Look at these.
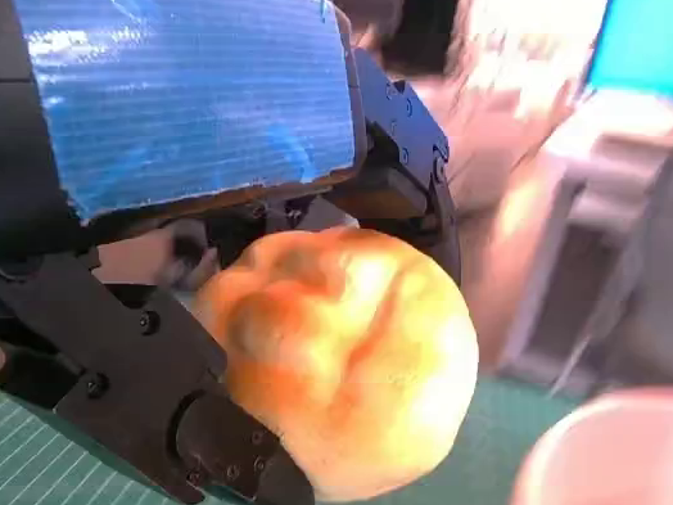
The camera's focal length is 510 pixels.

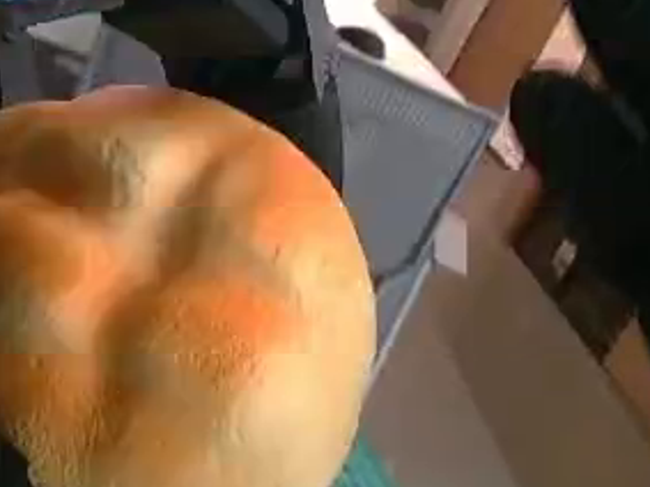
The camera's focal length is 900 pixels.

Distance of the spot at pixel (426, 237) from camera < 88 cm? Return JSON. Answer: {"result": false}
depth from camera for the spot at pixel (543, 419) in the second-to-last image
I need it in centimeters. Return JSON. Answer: {"result_cm": 29.4}
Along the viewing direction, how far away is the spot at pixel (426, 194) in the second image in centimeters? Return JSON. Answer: {"result_cm": 108.3}
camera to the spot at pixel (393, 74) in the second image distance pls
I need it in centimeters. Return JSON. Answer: {"result_cm": 102.4}
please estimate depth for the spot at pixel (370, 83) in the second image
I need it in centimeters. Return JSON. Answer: {"result_cm": 102.7}
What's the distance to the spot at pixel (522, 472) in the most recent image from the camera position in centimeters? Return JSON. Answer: {"result_cm": 224.3}
